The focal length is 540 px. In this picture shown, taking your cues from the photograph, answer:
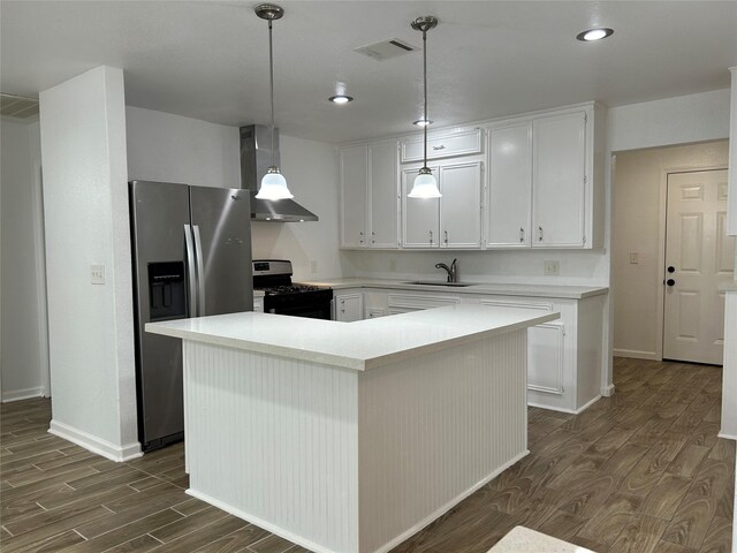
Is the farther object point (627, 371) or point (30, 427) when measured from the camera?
point (627, 371)

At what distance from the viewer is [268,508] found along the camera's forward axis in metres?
2.43

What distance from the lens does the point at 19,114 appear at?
166 inches

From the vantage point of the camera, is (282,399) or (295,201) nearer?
(282,399)

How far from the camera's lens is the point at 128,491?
284 cm

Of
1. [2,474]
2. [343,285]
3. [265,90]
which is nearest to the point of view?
[2,474]

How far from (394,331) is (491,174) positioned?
8.67ft

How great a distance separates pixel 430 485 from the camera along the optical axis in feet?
8.01

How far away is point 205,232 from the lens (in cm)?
362

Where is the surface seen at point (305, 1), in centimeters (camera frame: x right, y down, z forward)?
(-27, -119, 234)

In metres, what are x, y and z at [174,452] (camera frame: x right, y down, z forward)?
(-1.21, 1.10, 3.39)

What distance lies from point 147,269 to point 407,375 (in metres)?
1.90

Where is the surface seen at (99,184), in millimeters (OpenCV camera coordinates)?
(-1611, -548, 3250)

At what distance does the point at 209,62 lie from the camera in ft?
10.2

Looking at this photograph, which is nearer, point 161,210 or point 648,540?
point 648,540

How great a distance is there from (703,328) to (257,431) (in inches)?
194

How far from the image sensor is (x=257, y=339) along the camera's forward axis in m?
2.22

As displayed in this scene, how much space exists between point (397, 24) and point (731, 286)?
8.30ft

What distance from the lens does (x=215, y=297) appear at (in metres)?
3.68

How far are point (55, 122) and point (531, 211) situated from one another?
11.5ft

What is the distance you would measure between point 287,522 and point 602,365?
3.14m

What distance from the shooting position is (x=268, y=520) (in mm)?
2432

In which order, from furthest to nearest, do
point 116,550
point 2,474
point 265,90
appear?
1. point 265,90
2. point 2,474
3. point 116,550
